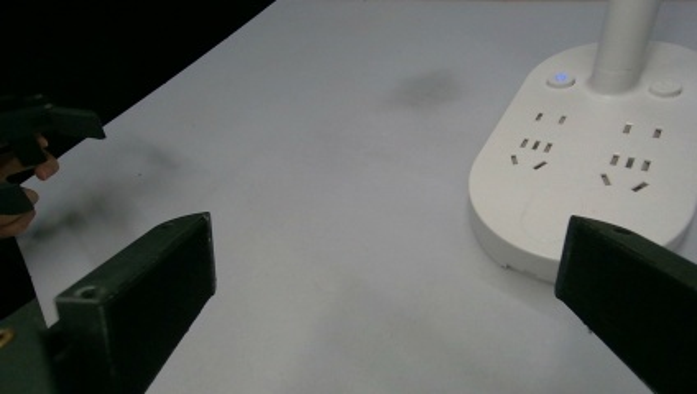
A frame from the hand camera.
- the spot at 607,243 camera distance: 0.078 m
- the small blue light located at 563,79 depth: 0.223 m
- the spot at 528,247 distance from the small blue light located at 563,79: 0.124 m
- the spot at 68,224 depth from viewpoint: 0.366 m
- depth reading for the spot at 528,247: 0.164 m
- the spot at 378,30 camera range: 0.415 m
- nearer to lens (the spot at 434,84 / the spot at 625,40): the spot at 625,40
